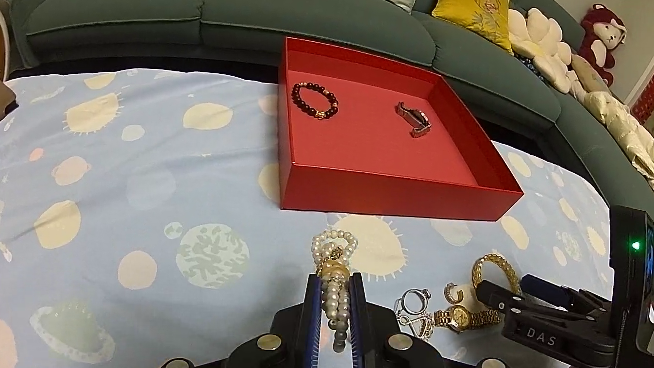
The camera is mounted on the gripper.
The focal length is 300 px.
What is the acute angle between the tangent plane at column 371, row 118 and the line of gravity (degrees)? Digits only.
90
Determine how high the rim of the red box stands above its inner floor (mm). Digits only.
47
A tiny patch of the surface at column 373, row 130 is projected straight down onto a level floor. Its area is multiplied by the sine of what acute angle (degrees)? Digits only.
90
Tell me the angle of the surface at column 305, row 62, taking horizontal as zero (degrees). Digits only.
86
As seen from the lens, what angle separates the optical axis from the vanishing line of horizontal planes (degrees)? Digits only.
45
